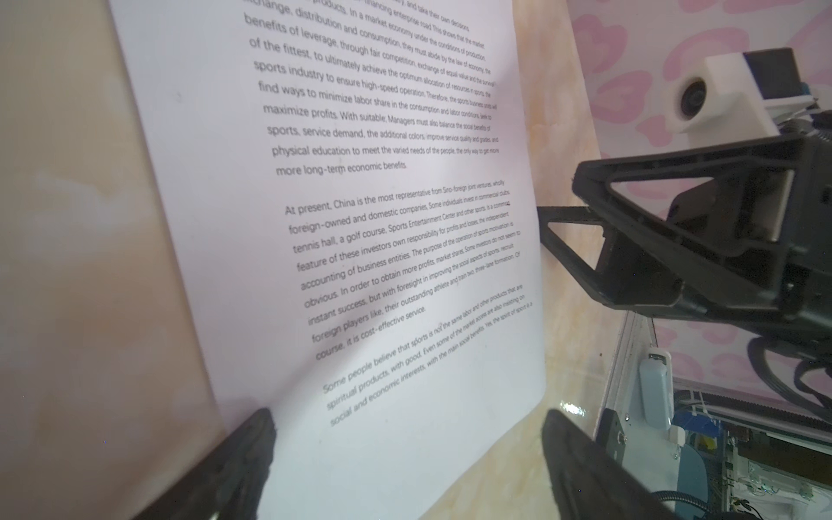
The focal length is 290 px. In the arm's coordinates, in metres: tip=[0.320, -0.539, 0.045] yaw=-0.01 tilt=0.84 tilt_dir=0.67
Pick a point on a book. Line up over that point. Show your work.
Book: pixel (333, 125)
Going straight down, the gripper lands at: (351, 395)
Gap right in the picture ≈ -0.009 m
Gap up in the picture ≈ 0.099 m
Picture right, in the arm's axes = (cos(yaw), sin(yaw)) = (cos(-0.01), sin(-0.01)) = (1.000, -0.010)
Picture up, in the arm's axes = (-sin(yaw), cos(yaw)) = (0.010, 1.000)
Move = gap right × picture right + gap up × picture up = -0.009 × (1.000, -0.010) + 0.099 × (0.010, 1.000) = (-0.008, 0.099) m
New position = tip + move = (0.320, -0.539) + (-0.008, 0.099) = (0.312, -0.440) m
Length of the move = √((-0.008)² + 0.099²) = 0.099 m
Lined up before the move (within 0.02 m)? 0.099 ≥ 0.02, so no
